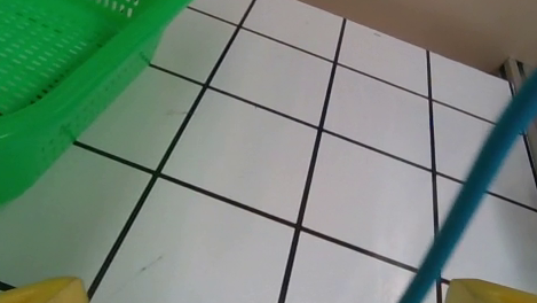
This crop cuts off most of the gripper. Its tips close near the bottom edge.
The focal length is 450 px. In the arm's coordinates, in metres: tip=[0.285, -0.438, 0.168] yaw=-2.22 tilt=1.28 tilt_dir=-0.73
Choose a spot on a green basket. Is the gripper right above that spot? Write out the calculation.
Green basket: at (34, 29)
Where the gripper would land: below the image
Error right in the image: about -0.153 m
Error up in the image: about 0.272 m
Image right, in the arm's axes = (cos(yaw), sin(yaw)) = (cos(-2.22), sin(-2.22)) = (-0.605, -0.797)
Image up, in the arm's axes = (-sin(yaw), cos(yaw)) = (0.797, -0.605)
Move = error right * image right + error up * image up = -0.153 * (-0.605, -0.797) + 0.272 * (0.797, -0.605) = (0.309, -0.043) m
Target = tip + move = (0.285, -0.438) + (0.309, -0.043) = (0.594, -0.481) m
Distance to move = sqrt(0.309^2 + (-0.043)^2) = 0.312 m
Lined up (within 0.02 m)? 0.312 >= 0.02, so no
